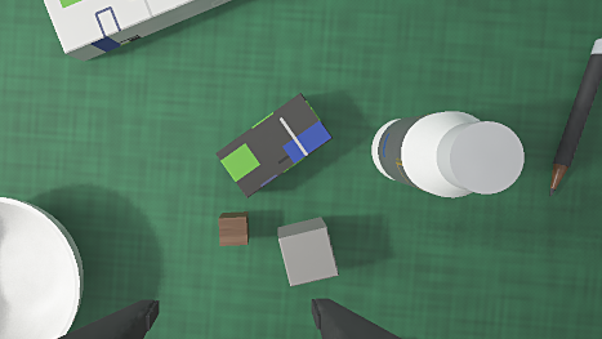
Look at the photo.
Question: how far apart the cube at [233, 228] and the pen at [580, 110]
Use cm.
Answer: 23.5 cm.

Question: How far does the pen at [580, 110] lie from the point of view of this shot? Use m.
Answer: 0.258 m.

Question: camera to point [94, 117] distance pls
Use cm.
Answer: 24.2 cm.

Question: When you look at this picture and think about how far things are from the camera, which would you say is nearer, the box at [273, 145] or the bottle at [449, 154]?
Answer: The bottle.

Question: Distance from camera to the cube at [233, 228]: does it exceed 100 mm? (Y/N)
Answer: Y.

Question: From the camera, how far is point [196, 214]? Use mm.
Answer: 253 mm.

